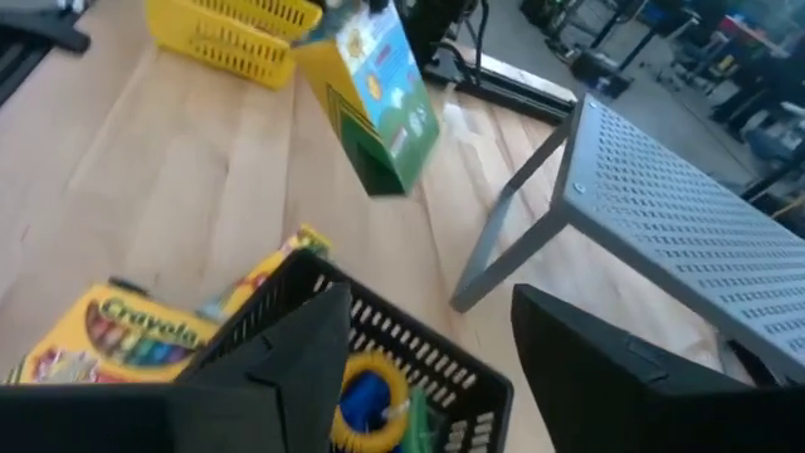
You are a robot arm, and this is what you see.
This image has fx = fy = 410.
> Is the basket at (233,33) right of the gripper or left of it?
Left
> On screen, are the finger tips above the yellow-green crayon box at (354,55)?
No
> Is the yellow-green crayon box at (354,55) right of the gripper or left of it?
Left
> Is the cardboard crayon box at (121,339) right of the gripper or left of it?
Left
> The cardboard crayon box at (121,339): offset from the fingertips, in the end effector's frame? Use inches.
5.8 in left / 2.6 in down / 2.8 in forward
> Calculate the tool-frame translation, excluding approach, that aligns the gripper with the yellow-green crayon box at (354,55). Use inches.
1.3 in left / 2.6 in up
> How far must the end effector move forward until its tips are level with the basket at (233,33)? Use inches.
~12.7 in
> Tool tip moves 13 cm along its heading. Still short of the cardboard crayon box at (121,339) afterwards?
No
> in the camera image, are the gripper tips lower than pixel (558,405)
No
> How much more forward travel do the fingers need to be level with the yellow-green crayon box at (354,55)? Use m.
~0.116 m
